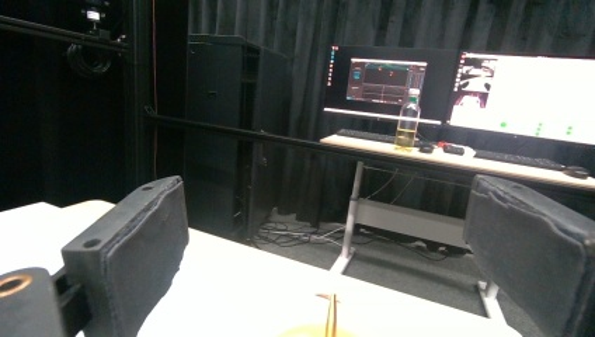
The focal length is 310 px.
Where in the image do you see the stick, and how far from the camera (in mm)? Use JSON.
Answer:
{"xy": [330, 316], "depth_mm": 215}

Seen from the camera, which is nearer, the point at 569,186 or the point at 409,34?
the point at 569,186

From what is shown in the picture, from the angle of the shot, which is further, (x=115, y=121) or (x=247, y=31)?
(x=247, y=31)

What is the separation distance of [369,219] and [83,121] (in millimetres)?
1460

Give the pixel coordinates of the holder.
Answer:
(309, 332)

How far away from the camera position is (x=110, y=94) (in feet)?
4.459

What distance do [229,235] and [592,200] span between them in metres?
1.496

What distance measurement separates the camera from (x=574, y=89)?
4.195ft

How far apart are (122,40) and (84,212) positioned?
103.4cm

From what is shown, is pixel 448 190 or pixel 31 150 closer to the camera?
pixel 31 150

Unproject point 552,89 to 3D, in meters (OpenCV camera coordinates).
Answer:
(1.099, -0.342, 1.303)

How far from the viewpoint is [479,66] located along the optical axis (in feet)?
4.528

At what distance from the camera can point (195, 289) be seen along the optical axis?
1.247 ft

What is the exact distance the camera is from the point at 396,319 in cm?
37.6

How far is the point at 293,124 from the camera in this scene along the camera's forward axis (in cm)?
211.4

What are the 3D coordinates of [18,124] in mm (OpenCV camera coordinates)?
(-987, -157, 1075)

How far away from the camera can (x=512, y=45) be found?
1.673 metres

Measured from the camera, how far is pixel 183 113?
1.418m

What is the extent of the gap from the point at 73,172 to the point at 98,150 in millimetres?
136
